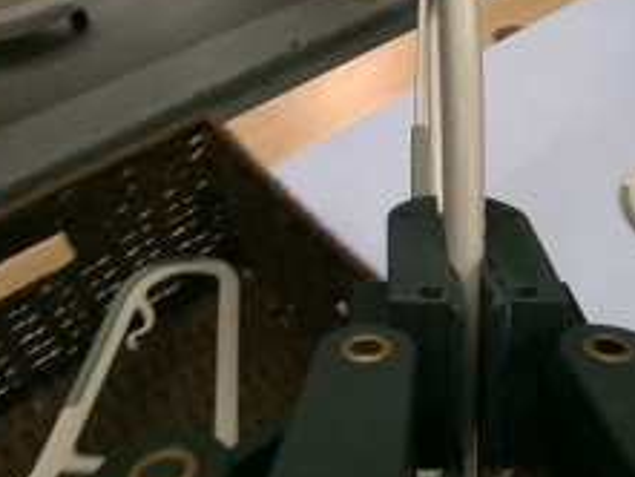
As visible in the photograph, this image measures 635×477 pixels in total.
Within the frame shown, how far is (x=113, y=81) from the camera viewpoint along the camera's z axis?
163.9 cm

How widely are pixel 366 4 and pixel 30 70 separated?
3.050 ft

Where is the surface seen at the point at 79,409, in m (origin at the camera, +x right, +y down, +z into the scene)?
(-0.108, 0.078, 0.302)

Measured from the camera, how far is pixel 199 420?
1.135ft

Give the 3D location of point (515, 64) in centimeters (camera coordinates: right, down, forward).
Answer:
(18.3, -16.0, 55.2)

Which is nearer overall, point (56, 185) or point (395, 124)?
point (56, 185)

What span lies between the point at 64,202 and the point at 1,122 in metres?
1.408

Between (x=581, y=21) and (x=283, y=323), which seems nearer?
(x=283, y=323)

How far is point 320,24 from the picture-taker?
175.2cm

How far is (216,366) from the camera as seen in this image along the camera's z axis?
1.204 feet

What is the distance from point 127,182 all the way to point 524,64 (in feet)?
1.254

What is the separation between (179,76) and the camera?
5.351 ft

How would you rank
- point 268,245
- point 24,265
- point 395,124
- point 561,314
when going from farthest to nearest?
point 395,124
point 24,265
point 268,245
point 561,314

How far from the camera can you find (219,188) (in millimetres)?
368

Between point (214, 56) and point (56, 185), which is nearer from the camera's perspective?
point (56, 185)

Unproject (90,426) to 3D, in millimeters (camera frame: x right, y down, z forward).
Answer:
(-119, 100, 351)

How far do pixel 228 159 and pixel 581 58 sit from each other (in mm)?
384

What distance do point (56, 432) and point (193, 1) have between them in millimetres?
1804

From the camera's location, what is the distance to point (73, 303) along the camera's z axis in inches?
14.23

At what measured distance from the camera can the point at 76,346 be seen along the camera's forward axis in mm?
378

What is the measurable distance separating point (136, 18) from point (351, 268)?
178.9cm

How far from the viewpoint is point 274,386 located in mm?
354

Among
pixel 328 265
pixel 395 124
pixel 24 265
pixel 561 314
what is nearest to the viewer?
pixel 561 314
